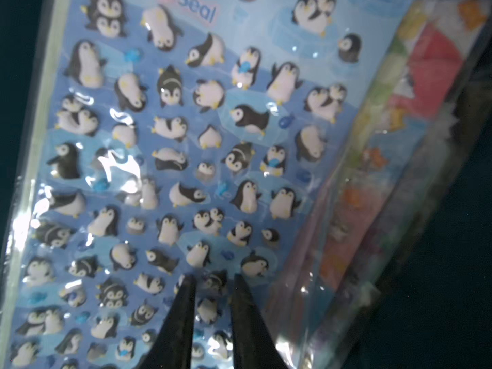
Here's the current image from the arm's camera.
The side of the gripper that the blue penguin sheet @ (173, 138) is on is the left.
In the end effector frame, the vertical misalignment between the approach axis and the blue penguin sheet @ (173, 138) is 2.3 inches up.
Looking down the gripper's axis, the fingertips are behind the blue penguin sheet @ (173, 138) by 0.7 inches.
